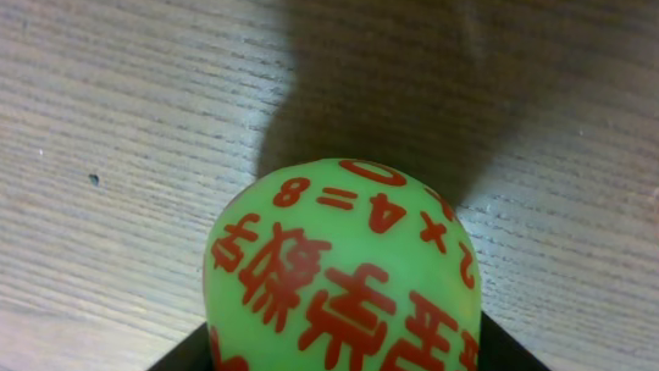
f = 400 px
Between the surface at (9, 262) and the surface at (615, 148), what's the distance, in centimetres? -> 20.2 centimetres
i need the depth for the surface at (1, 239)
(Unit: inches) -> 5.7 inches
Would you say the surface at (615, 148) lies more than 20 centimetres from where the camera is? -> No
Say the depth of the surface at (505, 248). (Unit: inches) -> 4.3 inches
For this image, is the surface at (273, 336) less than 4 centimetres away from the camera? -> No
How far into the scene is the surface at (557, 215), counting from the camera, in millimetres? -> 101 millimetres
